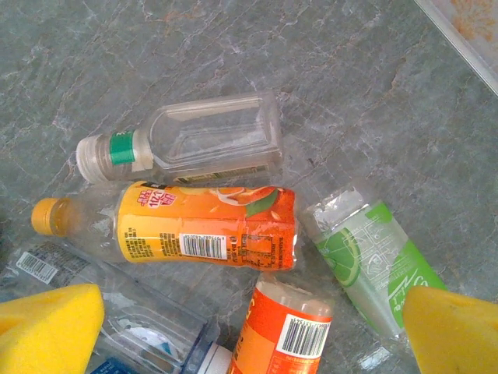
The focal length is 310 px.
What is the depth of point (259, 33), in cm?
29.7
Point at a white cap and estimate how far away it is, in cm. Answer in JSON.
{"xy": [216, 360], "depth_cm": 21.5}
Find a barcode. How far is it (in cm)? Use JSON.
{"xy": [42, 270], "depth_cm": 21.8}
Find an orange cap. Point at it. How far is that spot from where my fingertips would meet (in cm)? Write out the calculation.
Where the fingertips would meet: at (253, 299), depth: about 9.3 cm
Orange cap: at (40, 216), depth: about 23.2 cm
Forward = object depth - fingertip depth = 23.2 - 9.3 = 13.9 cm
Right of the fingertips: about -16.3 cm
Down from the fingertips: about -1.1 cm
Total distance = sqrt(forward^2 + right^2 + down^2) = sqrt(13.9^2 + (-16.3)^2 + (-1.1)^2) = 21.5 cm
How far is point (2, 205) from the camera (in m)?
0.285
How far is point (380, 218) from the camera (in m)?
0.202
